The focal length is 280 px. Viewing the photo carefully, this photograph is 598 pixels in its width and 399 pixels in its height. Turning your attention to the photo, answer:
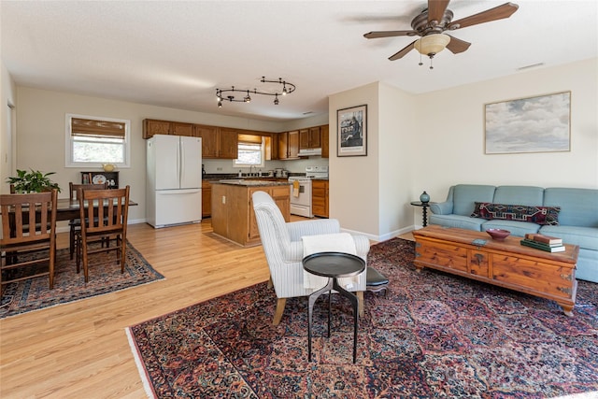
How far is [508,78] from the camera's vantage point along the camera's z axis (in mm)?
4047

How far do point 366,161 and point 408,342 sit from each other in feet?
10.2

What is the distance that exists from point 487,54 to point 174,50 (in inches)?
145

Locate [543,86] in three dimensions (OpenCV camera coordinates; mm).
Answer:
(3326, -1539, 3781)

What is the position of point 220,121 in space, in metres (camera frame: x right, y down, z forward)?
(-1.95, -1.96, 6.94)

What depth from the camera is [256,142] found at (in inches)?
312

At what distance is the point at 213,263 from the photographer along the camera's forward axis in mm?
3391

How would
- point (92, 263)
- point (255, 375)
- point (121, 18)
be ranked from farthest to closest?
point (92, 263) > point (121, 18) > point (255, 375)

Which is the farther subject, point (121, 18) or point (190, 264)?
point (190, 264)

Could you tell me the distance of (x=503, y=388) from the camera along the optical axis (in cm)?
145

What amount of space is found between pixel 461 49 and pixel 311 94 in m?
2.81

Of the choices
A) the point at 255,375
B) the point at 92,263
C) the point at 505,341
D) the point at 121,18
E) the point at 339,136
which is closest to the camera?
the point at 255,375

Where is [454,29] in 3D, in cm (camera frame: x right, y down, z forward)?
(131, -143, 234)

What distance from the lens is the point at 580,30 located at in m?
2.76

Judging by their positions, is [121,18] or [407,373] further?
[121,18]

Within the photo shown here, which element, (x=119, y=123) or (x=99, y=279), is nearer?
(x=99, y=279)

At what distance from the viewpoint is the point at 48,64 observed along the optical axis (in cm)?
360

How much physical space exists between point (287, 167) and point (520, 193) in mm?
5710

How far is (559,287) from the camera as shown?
2.22 metres

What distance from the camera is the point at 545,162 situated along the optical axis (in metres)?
3.82

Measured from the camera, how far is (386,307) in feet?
7.53

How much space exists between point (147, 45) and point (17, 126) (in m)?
3.50

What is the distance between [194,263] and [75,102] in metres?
4.22
